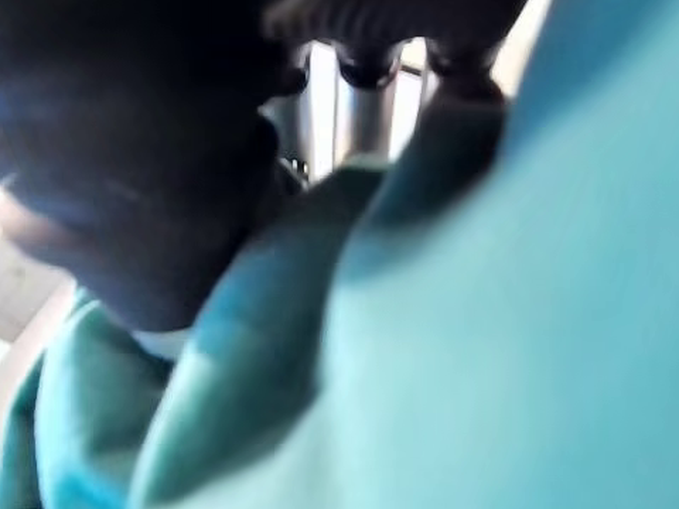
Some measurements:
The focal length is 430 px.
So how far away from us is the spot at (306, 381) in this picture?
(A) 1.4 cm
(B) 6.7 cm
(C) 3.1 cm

(B) 6.7 cm

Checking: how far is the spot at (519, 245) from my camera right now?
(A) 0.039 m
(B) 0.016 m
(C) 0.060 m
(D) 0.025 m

(C) 0.060 m

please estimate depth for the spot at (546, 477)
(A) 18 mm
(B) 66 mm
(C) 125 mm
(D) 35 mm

(B) 66 mm

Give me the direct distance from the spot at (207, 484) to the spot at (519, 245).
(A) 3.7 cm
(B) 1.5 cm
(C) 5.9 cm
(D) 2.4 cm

(C) 5.9 cm

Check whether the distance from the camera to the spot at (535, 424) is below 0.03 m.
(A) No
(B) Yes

(A) No

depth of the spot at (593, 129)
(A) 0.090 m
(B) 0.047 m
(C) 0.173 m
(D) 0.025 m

(B) 0.047 m

